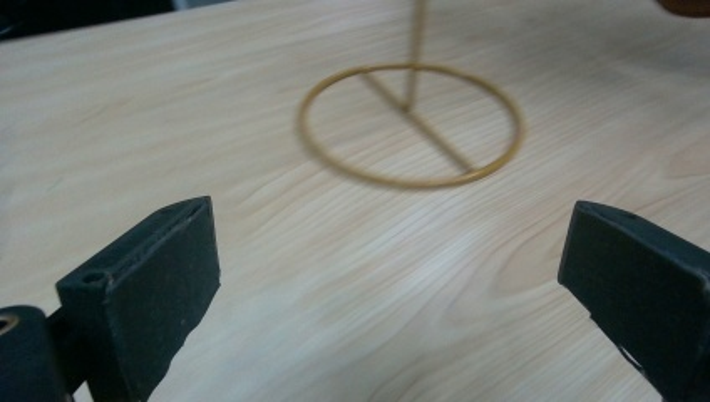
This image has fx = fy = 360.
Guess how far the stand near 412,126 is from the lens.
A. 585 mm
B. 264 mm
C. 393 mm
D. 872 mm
B
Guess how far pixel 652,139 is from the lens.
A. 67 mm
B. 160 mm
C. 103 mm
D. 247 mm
D
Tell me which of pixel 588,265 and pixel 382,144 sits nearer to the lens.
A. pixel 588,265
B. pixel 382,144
A
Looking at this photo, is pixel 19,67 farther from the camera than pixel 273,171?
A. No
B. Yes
B
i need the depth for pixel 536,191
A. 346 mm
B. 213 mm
B
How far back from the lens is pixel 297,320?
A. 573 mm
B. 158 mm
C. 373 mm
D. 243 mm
B
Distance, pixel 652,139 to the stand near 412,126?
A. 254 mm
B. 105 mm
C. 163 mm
C
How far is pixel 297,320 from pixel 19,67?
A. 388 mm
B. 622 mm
A
